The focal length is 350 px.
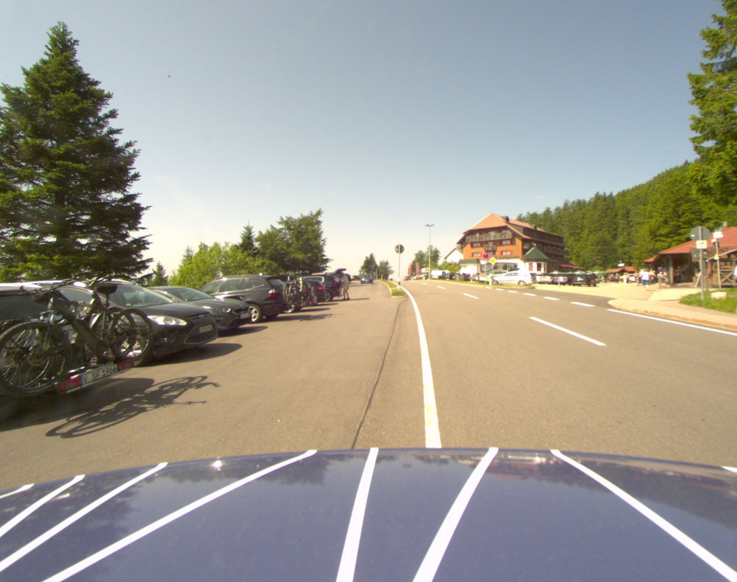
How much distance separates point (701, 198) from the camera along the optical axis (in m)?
14.6

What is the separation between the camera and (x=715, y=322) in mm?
9623

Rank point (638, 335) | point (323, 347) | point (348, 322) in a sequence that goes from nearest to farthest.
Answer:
point (323, 347), point (638, 335), point (348, 322)

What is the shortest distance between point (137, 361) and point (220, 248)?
108 ft

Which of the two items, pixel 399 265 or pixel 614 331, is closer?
pixel 614 331

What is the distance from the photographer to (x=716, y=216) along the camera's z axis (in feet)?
208

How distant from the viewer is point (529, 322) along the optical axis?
35.1 ft

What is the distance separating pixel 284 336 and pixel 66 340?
5.75 m

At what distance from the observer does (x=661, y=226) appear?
66.8 m

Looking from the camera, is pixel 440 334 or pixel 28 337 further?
pixel 440 334

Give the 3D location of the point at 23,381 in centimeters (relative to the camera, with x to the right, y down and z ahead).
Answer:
(-361, 94, 382)

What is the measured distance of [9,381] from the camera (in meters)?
3.64

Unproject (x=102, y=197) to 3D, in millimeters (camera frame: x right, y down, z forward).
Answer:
(-10912, -3844, 14491)

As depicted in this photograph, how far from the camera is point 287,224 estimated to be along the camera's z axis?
40.6 metres

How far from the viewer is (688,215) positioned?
206ft

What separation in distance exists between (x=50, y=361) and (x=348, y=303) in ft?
52.4

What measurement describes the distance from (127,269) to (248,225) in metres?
26.1

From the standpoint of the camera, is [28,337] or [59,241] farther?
[59,241]

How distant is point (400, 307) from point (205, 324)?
34.6ft

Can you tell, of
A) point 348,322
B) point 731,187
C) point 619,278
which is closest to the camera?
point 348,322

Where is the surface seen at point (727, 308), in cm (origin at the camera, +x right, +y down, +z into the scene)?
(1165, 55, 1127)

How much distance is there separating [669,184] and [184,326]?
8724cm

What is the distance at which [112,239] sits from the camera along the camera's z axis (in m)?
14.2
